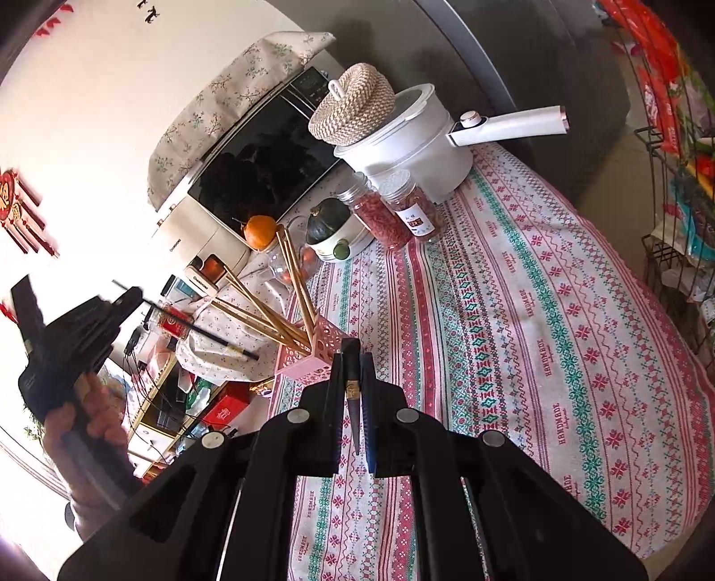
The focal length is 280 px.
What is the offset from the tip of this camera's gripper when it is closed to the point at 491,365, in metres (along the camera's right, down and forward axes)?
(0.152, 0.041, 0.142)

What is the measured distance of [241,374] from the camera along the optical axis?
2.928 feet

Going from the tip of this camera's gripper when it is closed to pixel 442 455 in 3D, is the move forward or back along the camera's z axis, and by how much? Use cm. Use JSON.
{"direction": "back", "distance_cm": 7.3}

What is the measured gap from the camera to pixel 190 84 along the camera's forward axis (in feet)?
2.156

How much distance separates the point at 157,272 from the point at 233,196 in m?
0.646

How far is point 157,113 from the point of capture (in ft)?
2.188

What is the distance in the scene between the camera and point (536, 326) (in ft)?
0.827

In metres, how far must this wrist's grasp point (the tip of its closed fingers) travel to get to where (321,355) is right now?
0.217

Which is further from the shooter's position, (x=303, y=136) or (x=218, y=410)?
(x=218, y=410)

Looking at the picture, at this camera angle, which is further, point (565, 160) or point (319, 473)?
point (565, 160)

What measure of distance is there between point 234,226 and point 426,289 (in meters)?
0.537

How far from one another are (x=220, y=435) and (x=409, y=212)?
40.4 cm

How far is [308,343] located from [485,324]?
0.791 ft

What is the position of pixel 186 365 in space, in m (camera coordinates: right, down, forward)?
(-0.602, 0.253, 0.842)

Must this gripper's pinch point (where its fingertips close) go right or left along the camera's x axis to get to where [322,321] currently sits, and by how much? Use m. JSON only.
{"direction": "left", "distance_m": 0.042}

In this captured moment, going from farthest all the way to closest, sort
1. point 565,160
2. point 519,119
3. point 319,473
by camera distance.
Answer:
point 565,160 > point 519,119 > point 319,473

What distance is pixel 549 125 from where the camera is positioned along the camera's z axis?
0.264m

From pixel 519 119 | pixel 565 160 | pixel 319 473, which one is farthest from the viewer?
pixel 565 160

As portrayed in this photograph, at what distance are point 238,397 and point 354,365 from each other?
1.218 metres

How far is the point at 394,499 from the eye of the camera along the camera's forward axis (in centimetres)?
24.3

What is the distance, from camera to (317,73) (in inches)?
20.64

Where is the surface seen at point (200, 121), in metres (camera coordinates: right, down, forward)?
(-0.368, -0.420, 0.491)

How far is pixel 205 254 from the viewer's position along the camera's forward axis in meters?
0.749

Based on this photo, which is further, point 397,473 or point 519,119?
point 519,119

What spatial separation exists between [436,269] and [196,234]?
0.690 meters

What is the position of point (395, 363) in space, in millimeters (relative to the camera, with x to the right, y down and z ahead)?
(59, 93, 367)

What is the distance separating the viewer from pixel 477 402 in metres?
0.257
